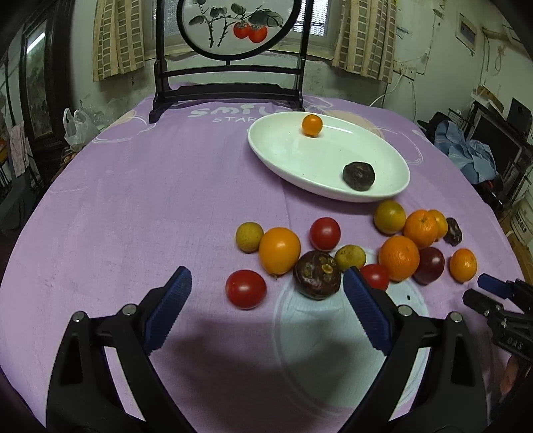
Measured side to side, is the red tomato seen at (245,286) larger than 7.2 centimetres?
no
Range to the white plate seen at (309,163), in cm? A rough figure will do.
approximately 28 centimetres
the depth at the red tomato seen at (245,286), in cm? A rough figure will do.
approximately 13 centimetres
